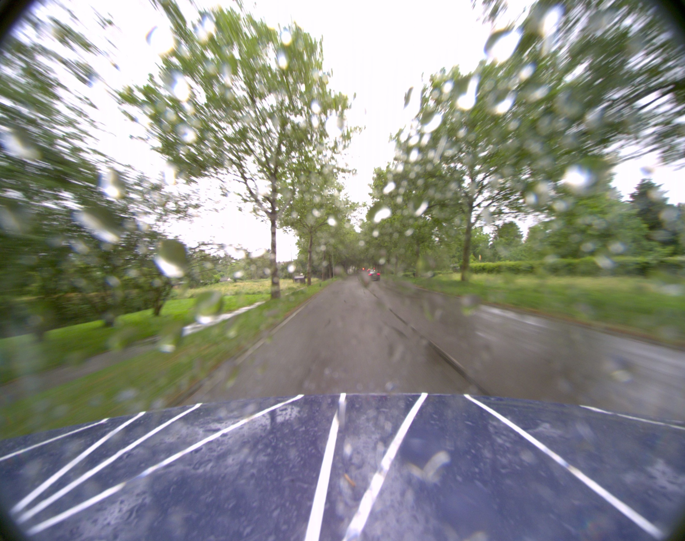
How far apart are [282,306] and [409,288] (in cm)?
1236

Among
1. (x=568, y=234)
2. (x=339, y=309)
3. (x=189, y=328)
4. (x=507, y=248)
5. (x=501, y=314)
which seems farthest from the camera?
(x=507, y=248)

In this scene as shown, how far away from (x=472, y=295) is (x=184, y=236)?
1740cm

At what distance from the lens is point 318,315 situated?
30.1 feet

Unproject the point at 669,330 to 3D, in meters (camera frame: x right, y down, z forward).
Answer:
(6.93, 1.23, 5.13)

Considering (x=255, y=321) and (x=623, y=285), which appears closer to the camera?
(x=255, y=321)

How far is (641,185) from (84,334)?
68.2 m

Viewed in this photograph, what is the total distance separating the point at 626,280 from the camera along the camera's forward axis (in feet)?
61.0

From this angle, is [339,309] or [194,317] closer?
[339,309]

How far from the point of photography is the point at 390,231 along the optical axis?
2814 cm

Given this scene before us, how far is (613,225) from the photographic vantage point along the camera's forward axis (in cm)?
2527

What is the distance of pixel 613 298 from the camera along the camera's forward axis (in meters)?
14.3

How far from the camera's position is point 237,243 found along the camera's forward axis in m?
17.7

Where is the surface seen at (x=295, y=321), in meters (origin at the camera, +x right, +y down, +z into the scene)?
(-1.64, 1.66, 8.23)

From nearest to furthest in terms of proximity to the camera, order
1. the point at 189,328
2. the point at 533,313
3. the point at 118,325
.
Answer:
the point at 533,313 → the point at 189,328 → the point at 118,325

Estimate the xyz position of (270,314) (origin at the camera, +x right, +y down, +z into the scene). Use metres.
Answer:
(-2.76, 1.55, 8.99)

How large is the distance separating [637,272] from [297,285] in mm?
42802

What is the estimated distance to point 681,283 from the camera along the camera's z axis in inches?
625

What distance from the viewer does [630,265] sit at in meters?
20.2

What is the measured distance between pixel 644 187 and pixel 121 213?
63423 millimetres

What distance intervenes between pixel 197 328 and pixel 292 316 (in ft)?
26.9

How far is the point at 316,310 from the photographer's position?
10.4 metres

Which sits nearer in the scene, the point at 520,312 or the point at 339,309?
the point at 520,312
